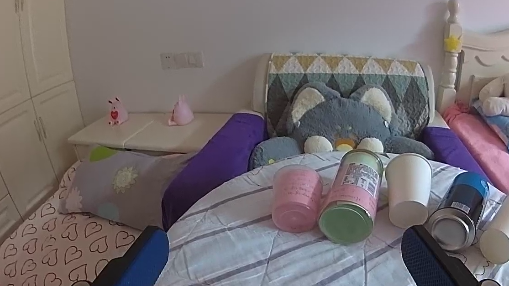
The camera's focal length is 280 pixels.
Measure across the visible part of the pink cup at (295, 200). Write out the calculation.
True span ≈ 8.8 cm
Edges: (294, 233), (298, 165)
Span in the image = sqrt((298 - 294)^2 + (233 - 165)^2) = 68 px
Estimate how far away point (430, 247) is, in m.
0.09
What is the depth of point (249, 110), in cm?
117.8
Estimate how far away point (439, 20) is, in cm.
102.7
